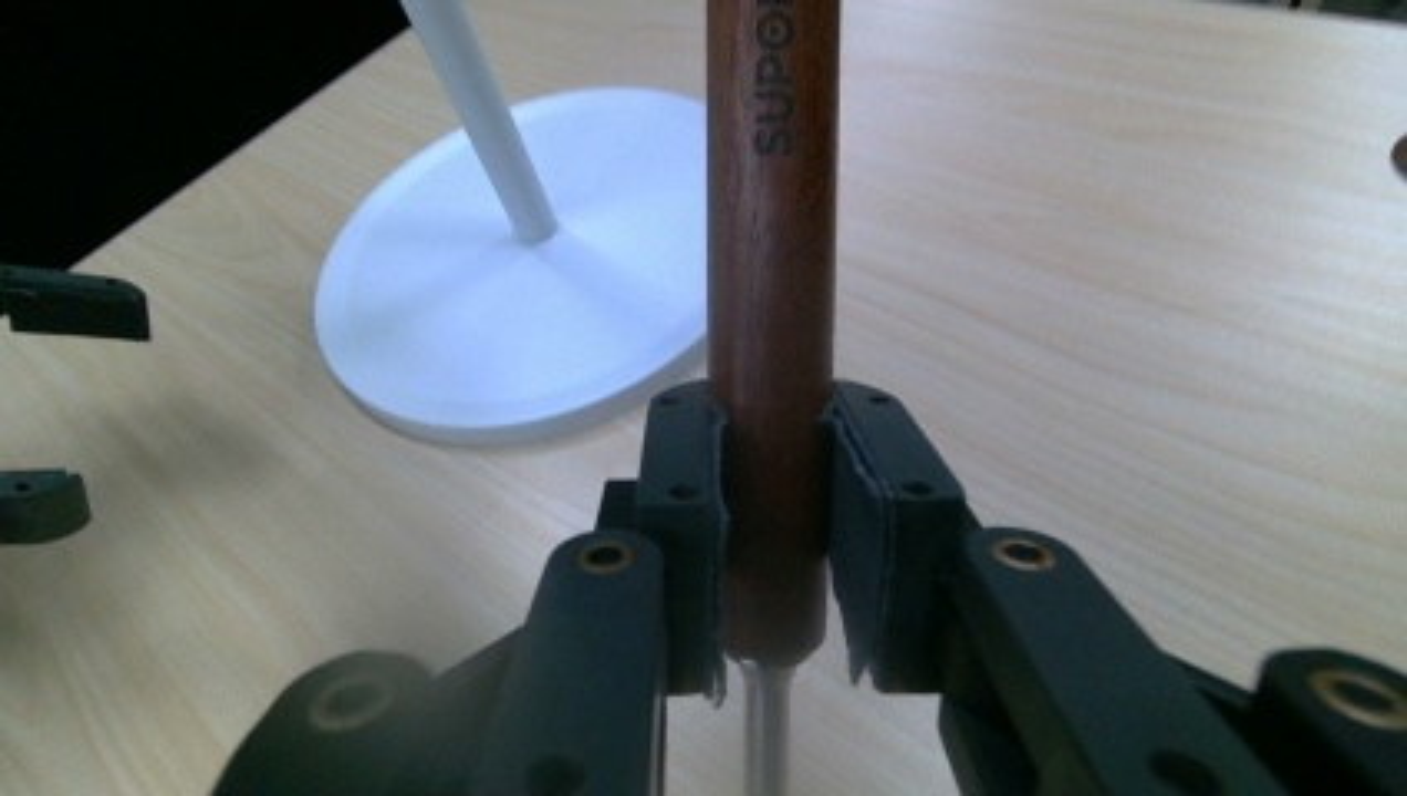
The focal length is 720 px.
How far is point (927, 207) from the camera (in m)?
0.295
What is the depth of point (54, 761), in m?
0.230
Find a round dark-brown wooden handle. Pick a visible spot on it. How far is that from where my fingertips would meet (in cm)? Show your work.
Where the fingertips would meet: pixel (759, 439), depth ≈ 11.2 cm
Round dark-brown wooden handle: pixel (774, 38), depth ≈ 8.4 cm
Ahead = object depth - fingertip depth = 8.4 - 11.2 = -2.8 cm
Right of the fingertips ≈ 0.0 cm
Down from the fingertips ≈ -4.9 cm
Distance = √(ahead² + right² + down²) = √((-2.8)² + 0.0² + (-4.9)²) = 5.6 cm
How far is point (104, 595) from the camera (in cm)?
26.4
